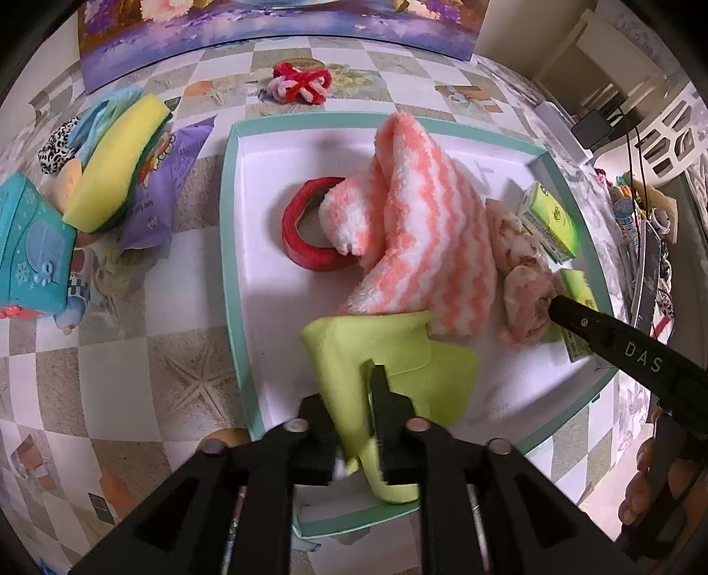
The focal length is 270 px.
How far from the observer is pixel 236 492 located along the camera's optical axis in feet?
0.20

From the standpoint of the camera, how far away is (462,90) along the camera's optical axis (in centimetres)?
23.3

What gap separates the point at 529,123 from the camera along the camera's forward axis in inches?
10.08

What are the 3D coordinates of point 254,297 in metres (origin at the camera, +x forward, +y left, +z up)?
(0.138, 0.052, 0.003)

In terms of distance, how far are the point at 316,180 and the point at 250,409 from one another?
0.12m

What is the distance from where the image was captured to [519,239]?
0.492 feet

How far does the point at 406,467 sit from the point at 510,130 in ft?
1.16

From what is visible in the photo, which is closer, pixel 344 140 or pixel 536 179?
pixel 344 140

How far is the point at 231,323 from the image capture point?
0.11m

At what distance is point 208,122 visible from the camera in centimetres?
12.2

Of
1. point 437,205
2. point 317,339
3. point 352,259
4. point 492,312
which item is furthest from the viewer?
point 492,312

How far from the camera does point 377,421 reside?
0.273ft

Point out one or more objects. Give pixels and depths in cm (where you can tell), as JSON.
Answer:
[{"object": "green tissue pack", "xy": [549, 220], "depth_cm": 17.1}, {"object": "yellow sponge", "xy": [115, 163]}, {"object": "red ring", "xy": [305, 235]}, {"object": "purple packet", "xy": [168, 182], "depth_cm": 11.3}, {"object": "teal box", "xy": [31, 257]}, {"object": "pink-and-white zigzag towel", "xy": [411, 231], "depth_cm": 10.7}]

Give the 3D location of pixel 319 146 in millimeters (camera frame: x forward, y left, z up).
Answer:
(166, 23, 110)

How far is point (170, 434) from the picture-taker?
0.374ft

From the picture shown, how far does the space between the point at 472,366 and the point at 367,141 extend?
0.17 m

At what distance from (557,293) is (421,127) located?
0.454ft

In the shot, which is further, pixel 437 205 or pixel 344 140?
pixel 344 140
